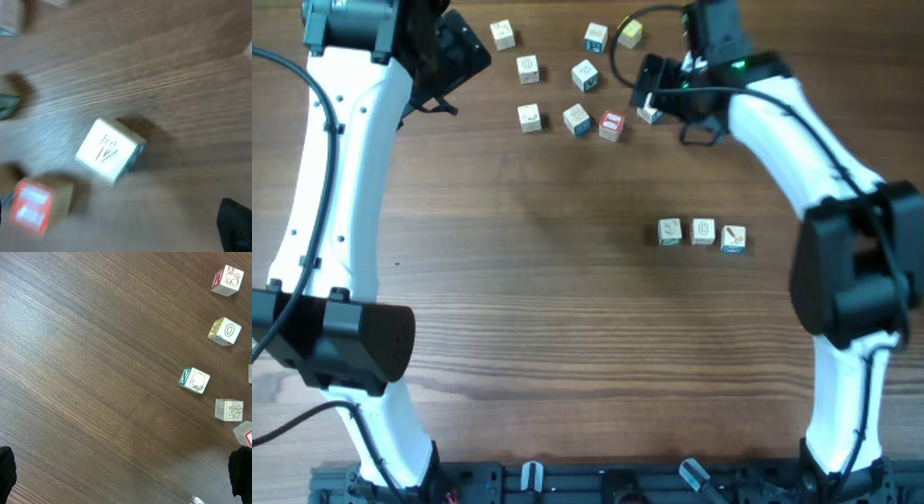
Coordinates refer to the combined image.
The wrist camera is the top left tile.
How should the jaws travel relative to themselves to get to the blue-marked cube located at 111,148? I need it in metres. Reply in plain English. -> It's 0.001 meters right, 0.002 meters up and 0.047 meters forward.
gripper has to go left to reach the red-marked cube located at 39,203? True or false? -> true
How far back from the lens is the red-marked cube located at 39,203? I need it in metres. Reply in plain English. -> It's 0.155 meters away.
